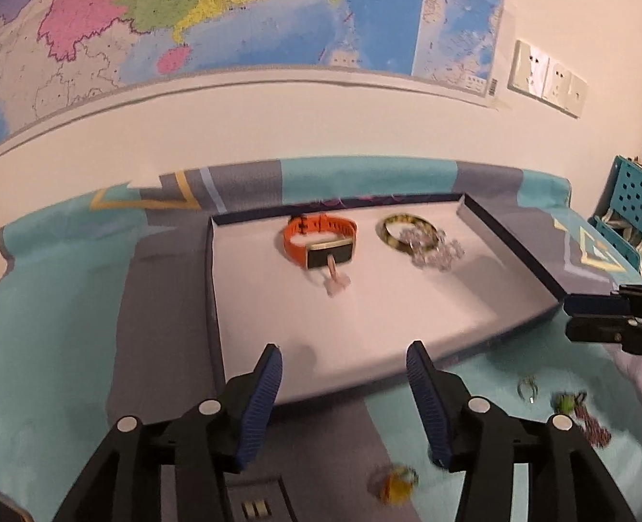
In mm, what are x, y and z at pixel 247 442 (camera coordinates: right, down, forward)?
(-21, 50, 69)

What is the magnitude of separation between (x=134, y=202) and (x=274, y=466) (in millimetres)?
307

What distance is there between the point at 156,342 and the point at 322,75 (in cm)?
30.8

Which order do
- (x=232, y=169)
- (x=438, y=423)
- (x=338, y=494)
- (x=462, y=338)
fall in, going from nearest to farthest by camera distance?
(x=438, y=423) → (x=338, y=494) → (x=462, y=338) → (x=232, y=169)

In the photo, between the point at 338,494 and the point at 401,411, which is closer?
the point at 338,494

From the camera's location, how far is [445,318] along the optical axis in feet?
0.722

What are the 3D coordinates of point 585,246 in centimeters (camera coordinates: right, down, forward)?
(41.7, -2.9, 32.8)

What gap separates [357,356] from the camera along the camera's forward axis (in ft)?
0.630

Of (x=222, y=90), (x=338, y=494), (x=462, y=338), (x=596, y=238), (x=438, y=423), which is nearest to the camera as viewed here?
(x=438, y=423)

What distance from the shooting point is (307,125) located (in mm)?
321

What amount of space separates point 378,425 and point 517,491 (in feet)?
0.355

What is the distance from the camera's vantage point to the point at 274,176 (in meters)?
0.328

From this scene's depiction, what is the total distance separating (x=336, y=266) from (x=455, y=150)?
0.284 metres

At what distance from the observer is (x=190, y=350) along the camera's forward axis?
187 millimetres

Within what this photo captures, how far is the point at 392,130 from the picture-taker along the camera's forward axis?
349 mm

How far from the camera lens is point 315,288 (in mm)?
237

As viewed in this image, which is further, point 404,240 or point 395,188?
point 395,188

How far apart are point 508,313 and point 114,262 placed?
38.3cm

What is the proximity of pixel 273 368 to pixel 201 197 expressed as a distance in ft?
0.880

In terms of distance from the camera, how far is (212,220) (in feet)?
0.855

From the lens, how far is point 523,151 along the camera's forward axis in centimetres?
41.5

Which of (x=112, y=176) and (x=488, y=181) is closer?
(x=112, y=176)

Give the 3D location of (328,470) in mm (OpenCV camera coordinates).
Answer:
(2, 116, 135)
